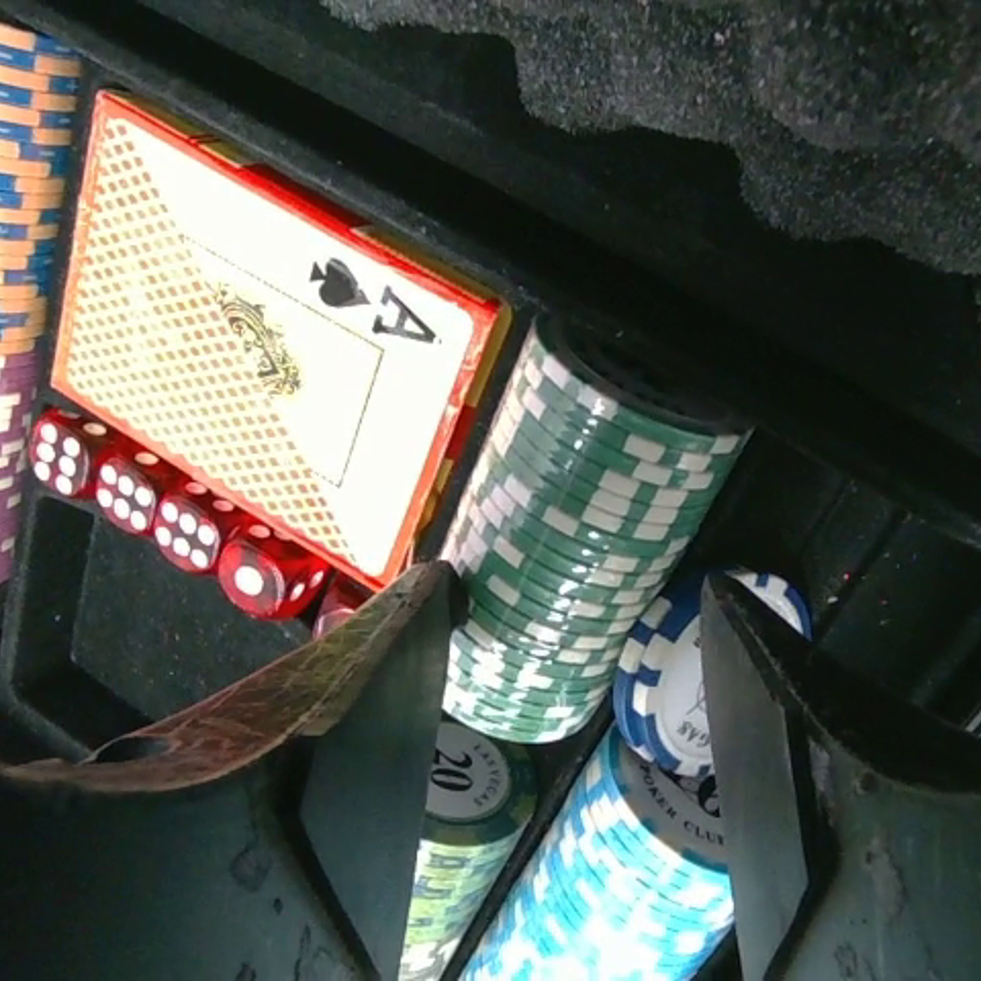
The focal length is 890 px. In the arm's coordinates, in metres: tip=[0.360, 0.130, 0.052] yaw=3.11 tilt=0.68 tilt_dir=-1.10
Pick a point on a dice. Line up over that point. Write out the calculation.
Dice: pixel (268, 571)
Spot straight below the gripper: (571, 593)
Gap right in the image: about -0.075 m
Gap up in the image: about -0.011 m (measured parallel to the ground, though from here the point appears above the landing spot)
Image right, in the arm's axes = (cos(yaw), sin(yaw)) = (cos(3.11), sin(3.11)) = (-1.000, 0.032)
Image up, in the arm's axes = (-sin(yaw), cos(yaw)) = (-0.032, -1.000)
Move = gap right * image right + gap up * image up = -0.075 * (-1.000, 0.032) + (-0.011) * (-0.032, -1.000) = (0.075, 0.009) m
Target = tip + move = (0.360, 0.130) + (0.075, 0.009) = (0.435, 0.139) m
Length of the move = sqrt(0.075^2 + 0.009^2) = 0.076 m
Lined up to begin with (within 0.02 m)? 0.076 >= 0.02, so no
